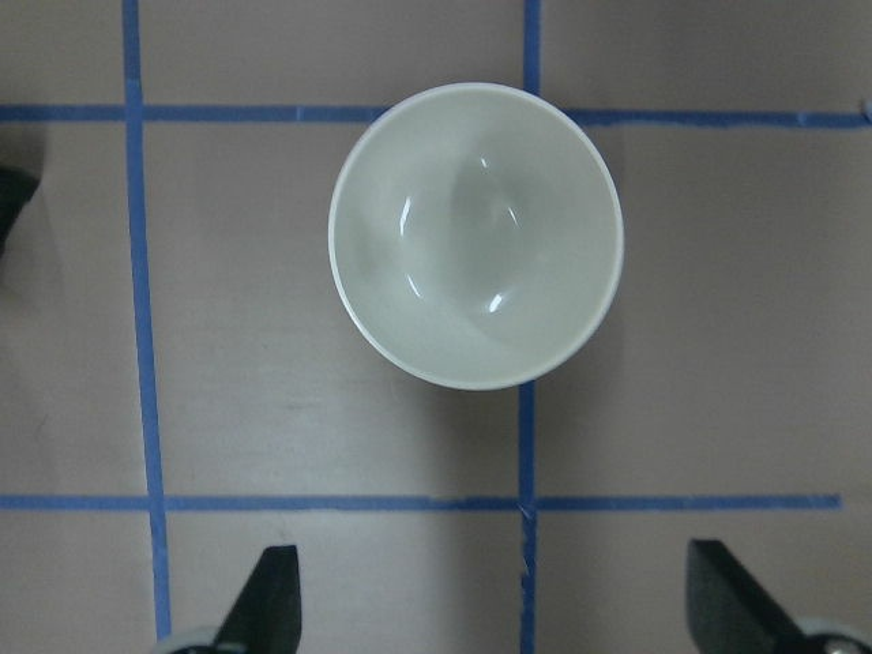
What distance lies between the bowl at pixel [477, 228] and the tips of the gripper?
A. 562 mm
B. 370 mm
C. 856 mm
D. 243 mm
D. 243 mm

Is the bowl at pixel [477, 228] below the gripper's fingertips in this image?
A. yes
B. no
B. no

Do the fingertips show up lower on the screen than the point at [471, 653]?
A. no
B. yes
A. no

